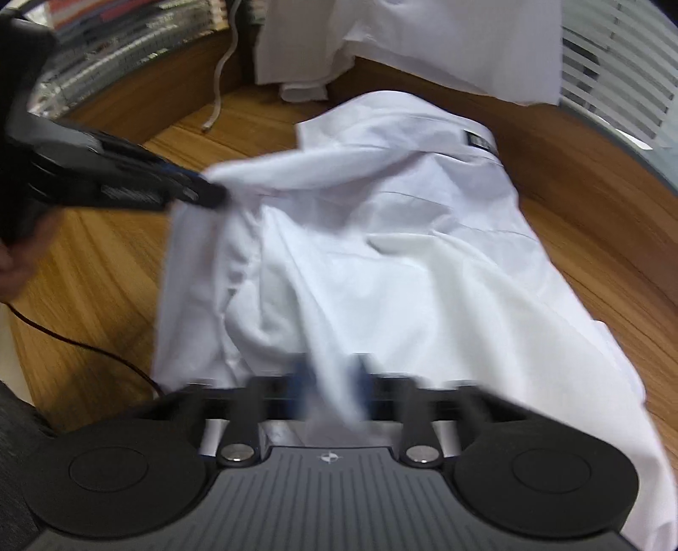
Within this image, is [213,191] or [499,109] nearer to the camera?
[213,191]

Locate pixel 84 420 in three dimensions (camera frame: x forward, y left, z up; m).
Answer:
(0.212, 0.237, -0.133)

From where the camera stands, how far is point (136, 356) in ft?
0.810

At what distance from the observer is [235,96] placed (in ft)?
1.629

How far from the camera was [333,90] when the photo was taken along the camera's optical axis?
443 mm

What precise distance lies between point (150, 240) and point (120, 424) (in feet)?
1.045

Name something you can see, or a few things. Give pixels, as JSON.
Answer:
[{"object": "dark label", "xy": [477, 140]}]

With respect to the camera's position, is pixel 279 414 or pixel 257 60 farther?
pixel 257 60

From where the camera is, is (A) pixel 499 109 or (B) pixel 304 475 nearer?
(B) pixel 304 475

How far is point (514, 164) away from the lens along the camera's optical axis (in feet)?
1.130

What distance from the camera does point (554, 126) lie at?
0.882 ft

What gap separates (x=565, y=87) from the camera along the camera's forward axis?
229mm

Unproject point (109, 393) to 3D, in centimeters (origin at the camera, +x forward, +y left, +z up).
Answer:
(22.8, 20.6, -10.4)

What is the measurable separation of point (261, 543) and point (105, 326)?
0.319m

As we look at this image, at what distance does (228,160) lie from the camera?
0.396 metres

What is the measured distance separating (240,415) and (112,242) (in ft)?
1.203

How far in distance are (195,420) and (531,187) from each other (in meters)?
0.448

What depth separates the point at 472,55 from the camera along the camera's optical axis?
250 millimetres
